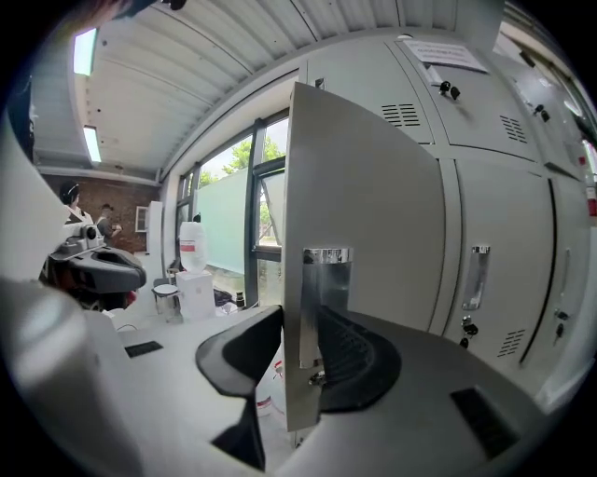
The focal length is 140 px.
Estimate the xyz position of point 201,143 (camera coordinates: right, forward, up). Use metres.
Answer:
(-1.467, 1.618, 1.402)

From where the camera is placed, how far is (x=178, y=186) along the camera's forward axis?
8.377 ft

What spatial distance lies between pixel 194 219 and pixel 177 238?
1.159 m

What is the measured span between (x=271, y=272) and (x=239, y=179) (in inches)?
45.68

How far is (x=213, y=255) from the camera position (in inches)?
74.08

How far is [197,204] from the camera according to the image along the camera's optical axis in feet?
7.047

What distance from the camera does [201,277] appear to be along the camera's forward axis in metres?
1.145

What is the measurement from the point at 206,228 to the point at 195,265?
3.412 ft

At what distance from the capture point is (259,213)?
4.638 ft

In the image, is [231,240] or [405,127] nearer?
[405,127]

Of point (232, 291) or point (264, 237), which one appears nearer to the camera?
point (264, 237)

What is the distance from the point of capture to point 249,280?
137.8 centimetres

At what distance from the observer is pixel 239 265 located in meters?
1.581

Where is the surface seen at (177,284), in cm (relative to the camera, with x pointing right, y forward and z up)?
(-121.0, 109.1, -47.7)

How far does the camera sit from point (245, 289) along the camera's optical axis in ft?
4.589

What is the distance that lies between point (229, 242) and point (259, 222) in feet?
1.856

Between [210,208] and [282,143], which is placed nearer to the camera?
[282,143]
